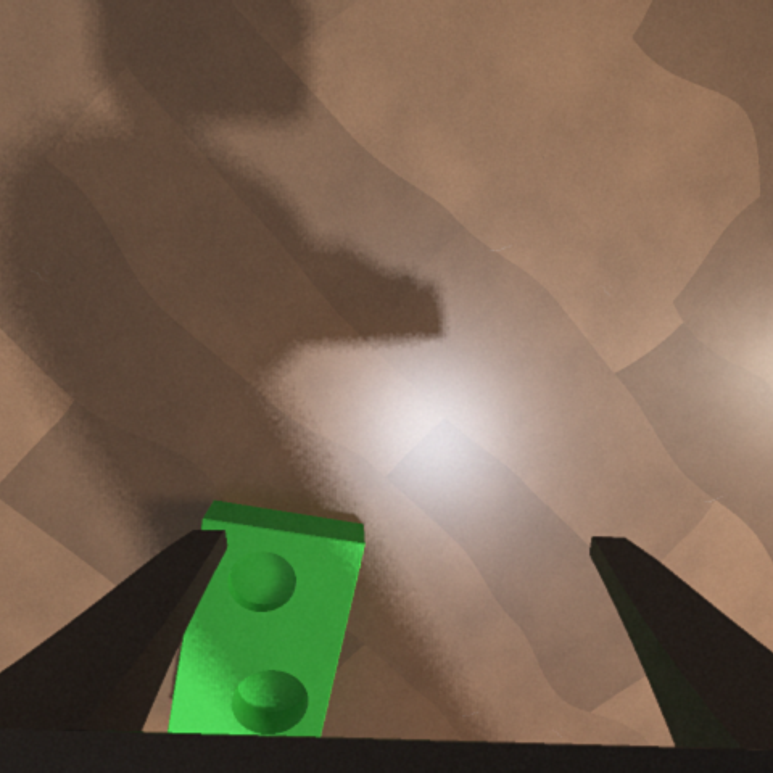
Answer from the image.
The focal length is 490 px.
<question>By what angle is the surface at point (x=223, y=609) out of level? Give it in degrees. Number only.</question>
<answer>0</answer>
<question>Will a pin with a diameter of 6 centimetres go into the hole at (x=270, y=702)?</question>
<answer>No.</answer>
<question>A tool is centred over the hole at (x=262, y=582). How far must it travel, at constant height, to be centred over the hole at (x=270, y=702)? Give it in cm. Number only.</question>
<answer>6</answer>
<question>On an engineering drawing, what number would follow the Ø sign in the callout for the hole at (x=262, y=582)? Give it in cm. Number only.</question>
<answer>3</answer>
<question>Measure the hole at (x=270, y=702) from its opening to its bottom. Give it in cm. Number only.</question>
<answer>1</answer>
